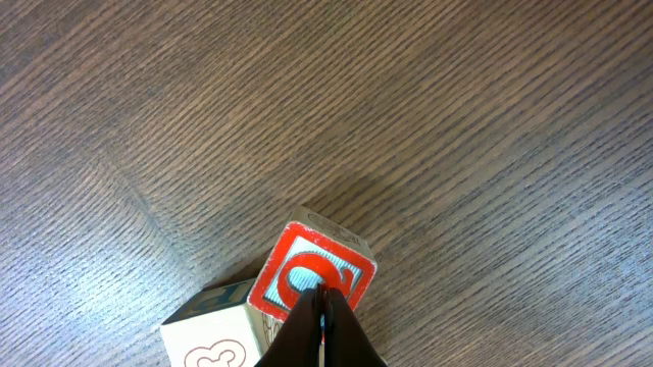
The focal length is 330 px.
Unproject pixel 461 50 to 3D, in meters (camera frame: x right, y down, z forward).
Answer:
(0.051, -0.049, 0.122)

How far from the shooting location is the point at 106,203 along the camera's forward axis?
0.13 meters

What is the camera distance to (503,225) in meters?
0.12

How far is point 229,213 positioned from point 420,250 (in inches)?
2.97

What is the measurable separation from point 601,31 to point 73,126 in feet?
0.67

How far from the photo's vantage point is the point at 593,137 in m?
0.12

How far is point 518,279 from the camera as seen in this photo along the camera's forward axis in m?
0.13

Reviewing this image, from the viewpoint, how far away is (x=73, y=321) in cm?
13.5

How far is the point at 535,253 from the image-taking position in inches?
4.93

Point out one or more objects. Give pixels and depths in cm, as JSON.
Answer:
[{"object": "red block", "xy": [313, 270], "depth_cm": 9.6}]

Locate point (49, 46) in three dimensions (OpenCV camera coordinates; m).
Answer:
(-0.108, -0.054, 0.129)

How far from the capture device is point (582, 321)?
0.13 meters

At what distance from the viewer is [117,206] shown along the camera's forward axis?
5.17 inches

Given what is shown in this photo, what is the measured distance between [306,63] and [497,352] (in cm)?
13.4

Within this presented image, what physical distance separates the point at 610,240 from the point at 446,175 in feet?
0.22
